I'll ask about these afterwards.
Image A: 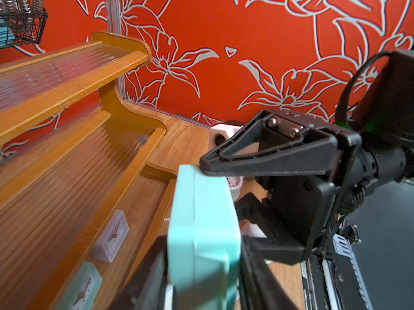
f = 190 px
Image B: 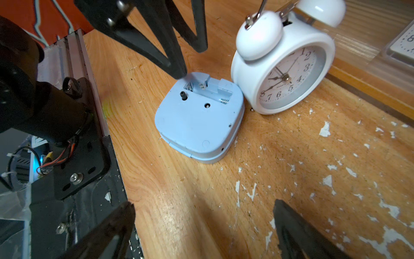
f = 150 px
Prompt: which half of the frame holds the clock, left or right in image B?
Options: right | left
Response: right

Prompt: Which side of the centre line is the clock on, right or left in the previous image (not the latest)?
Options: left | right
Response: left

